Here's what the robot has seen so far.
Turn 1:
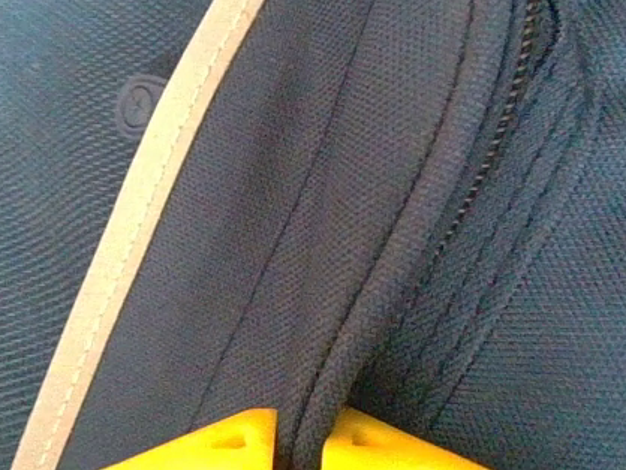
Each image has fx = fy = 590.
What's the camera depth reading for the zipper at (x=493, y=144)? approximately 8.8cm
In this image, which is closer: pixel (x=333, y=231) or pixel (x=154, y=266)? pixel (x=333, y=231)
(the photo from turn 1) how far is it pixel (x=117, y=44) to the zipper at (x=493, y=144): approximately 8.3cm
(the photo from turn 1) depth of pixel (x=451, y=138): approximately 8.0cm
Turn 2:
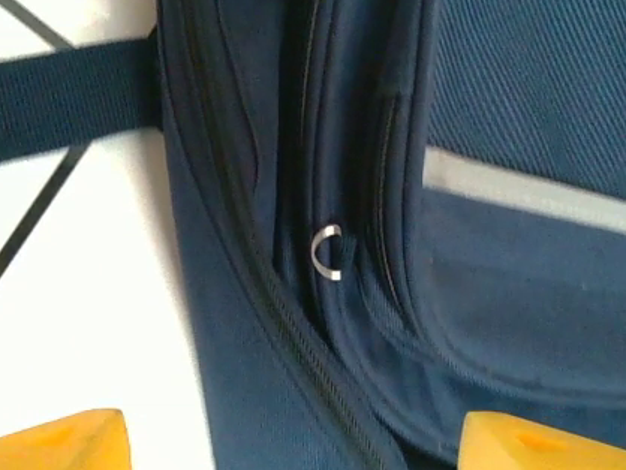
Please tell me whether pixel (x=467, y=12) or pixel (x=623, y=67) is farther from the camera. pixel (x=623, y=67)
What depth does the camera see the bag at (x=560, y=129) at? approximately 18.0cm
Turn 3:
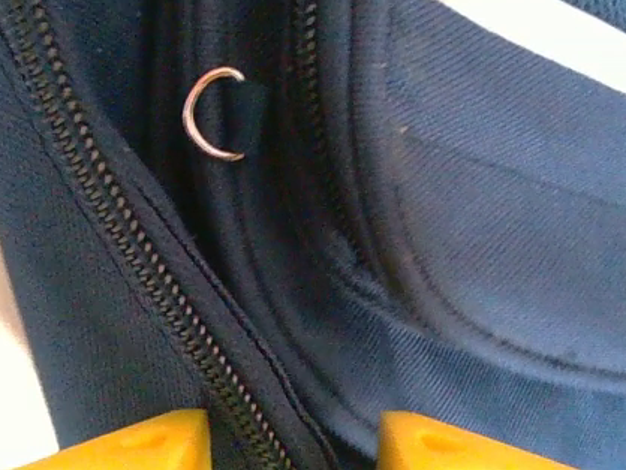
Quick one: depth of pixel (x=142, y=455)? approximately 7.4cm
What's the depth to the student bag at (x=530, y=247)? approximately 10.9cm
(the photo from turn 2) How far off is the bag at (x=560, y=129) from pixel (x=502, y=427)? approximately 12.2cm
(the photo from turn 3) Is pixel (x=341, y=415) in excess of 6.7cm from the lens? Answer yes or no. yes
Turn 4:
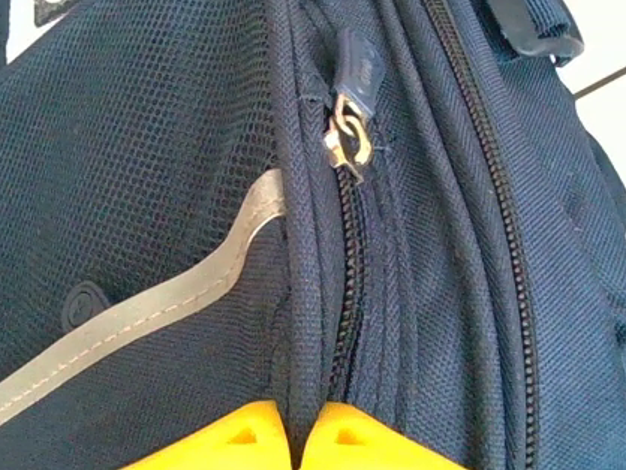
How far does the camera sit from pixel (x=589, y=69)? approximately 28.3cm
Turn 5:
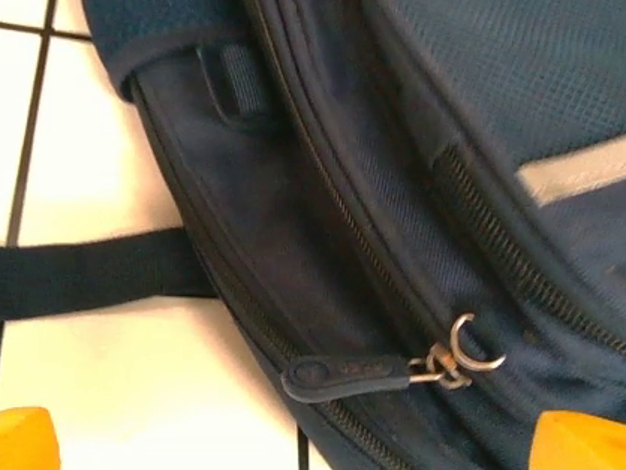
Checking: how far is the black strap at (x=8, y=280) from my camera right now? approximately 18.4cm
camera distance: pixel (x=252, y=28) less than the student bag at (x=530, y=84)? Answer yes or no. no
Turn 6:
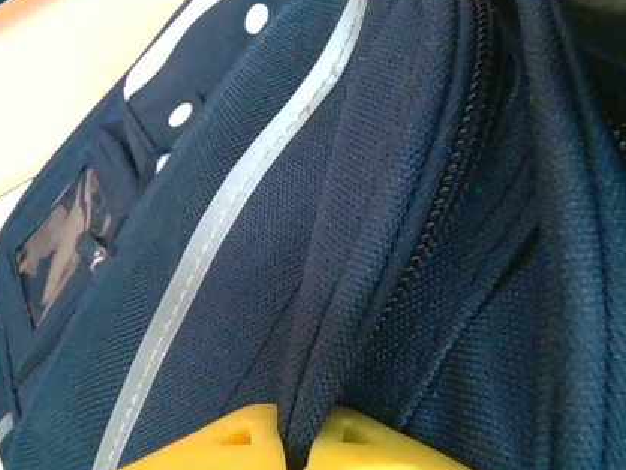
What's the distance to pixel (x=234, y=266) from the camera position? approximately 11.5cm
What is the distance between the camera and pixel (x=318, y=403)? approximately 7.8cm
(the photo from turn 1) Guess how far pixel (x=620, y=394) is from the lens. approximately 8.8cm
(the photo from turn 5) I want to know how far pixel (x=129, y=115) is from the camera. approximately 22.1cm
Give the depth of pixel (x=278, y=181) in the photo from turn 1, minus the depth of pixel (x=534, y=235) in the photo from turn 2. -7.0cm
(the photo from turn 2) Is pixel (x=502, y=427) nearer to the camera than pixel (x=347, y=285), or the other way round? pixel (x=502, y=427)
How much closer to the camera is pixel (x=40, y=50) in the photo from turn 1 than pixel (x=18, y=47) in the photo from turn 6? 29.1cm
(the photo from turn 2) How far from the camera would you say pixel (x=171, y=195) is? approximately 15.8cm
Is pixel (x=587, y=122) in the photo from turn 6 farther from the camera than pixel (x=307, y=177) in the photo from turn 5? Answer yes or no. no
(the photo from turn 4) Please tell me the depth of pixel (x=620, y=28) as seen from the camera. approximately 28.7cm
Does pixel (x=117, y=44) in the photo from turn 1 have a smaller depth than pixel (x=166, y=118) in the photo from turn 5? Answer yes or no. yes
